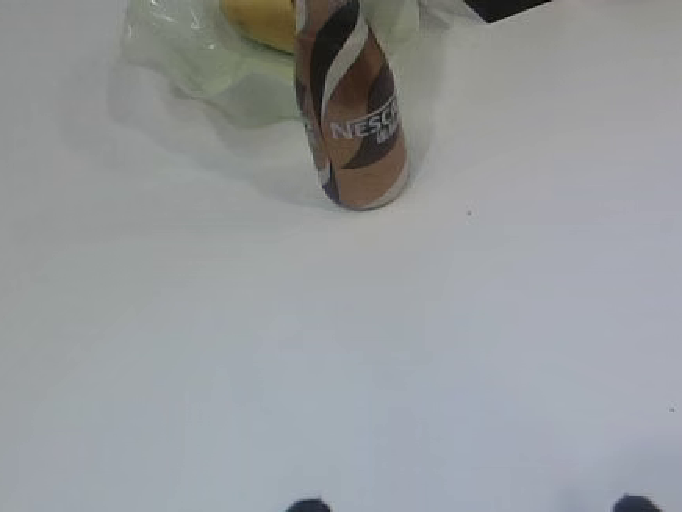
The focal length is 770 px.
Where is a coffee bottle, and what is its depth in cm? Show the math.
Position in the image: (344, 85)
Endpoints: (300, 110), (394, 94)
Apparent span = √((394 - 300)² + (110 - 94)²) = 95 px
Physical span ≈ 5.4 cm
Depth = focal length · physical span / apparent span = 770 · 5.4 / 95 = 43.8 cm
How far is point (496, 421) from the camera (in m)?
0.384
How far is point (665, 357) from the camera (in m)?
0.400
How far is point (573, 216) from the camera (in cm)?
46.8
